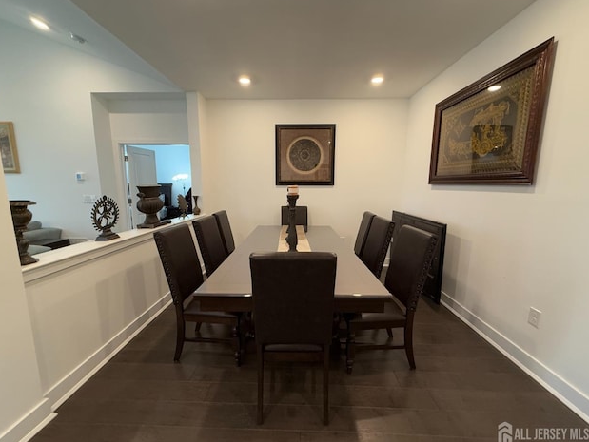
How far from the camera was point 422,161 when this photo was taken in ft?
10.1

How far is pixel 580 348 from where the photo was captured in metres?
1.36

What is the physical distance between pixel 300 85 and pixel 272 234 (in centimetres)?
185

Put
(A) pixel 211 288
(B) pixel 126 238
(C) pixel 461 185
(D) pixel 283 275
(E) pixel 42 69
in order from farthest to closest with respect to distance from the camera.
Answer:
(E) pixel 42 69
(C) pixel 461 185
(B) pixel 126 238
(A) pixel 211 288
(D) pixel 283 275

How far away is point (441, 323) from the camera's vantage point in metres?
2.24

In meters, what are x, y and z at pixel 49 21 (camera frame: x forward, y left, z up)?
(2.40, 2.42, 1.97)

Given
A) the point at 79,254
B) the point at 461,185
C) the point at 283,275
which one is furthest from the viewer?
the point at 461,185

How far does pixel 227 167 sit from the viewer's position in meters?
3.58

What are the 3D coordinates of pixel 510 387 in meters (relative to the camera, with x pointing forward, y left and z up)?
(1.52, -1.37, -1.05)

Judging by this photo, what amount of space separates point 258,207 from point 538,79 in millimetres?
3059

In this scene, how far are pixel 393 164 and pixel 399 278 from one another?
7.51ft

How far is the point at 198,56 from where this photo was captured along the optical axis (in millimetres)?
2305

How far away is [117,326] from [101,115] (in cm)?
320

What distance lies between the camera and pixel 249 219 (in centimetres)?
369

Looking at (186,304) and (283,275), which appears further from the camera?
(186,304)

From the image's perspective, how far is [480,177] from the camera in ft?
6.75

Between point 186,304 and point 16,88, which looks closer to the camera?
point 186,304

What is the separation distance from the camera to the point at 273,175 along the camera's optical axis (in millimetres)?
3590

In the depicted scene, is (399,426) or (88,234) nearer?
(399,426)

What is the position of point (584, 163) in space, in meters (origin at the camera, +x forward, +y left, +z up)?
(1.35, -1.61, 0.32)

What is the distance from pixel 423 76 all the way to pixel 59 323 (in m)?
3.85

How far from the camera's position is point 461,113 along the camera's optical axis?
232cm

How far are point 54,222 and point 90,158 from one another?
46.0 inches
